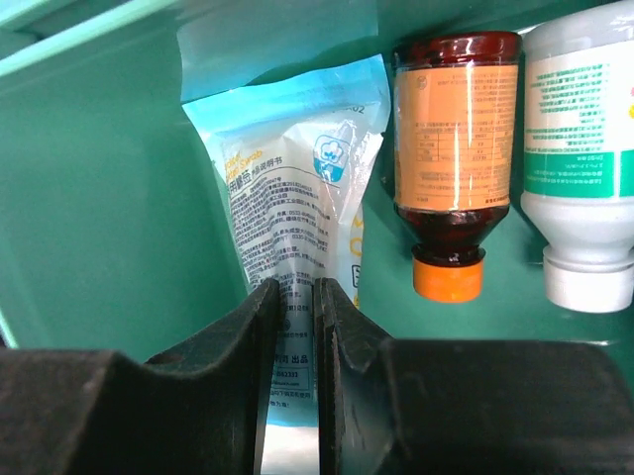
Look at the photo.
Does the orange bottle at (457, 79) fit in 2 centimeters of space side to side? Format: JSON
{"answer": false}
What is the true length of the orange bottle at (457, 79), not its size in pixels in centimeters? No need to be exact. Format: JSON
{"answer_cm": 10}
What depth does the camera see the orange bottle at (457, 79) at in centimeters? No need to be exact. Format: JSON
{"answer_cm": 13}
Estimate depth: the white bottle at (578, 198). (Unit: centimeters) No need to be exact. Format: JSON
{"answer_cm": 13}
